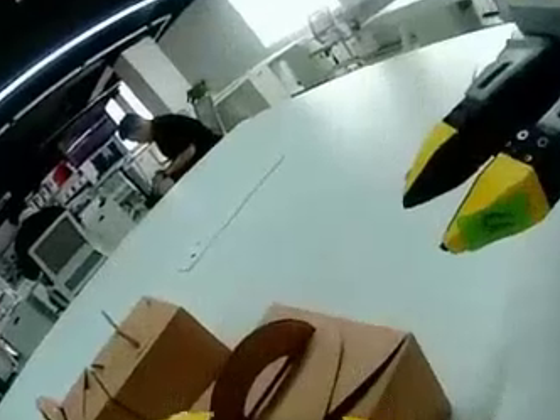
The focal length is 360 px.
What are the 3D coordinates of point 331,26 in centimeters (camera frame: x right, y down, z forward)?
(69.5, -249.2, 430.3)

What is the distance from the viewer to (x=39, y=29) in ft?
9.092

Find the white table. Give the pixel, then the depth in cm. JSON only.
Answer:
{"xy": [528, 380], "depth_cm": 14.9}

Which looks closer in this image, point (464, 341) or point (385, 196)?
point (464, 341)

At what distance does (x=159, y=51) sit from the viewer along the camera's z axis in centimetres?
557.4

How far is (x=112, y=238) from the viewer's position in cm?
287.6

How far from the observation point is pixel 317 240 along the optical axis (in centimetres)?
39.8

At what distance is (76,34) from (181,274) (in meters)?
4.268

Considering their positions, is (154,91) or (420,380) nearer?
(420,380)

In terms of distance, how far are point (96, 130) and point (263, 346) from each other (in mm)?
3307

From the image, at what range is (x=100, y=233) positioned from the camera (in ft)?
9.236

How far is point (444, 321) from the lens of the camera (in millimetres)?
220

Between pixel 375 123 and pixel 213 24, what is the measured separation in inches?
207.68

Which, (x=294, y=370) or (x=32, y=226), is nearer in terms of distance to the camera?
(x=294, y=370)

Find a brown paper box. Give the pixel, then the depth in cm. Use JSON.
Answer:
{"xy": [351, 388], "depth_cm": 12.6}

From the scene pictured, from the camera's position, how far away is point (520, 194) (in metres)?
0.114

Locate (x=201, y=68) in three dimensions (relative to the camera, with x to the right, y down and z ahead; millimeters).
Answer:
(-1275, -2402, 5532)

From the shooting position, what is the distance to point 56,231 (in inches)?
88.45

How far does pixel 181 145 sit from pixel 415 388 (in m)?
2.483
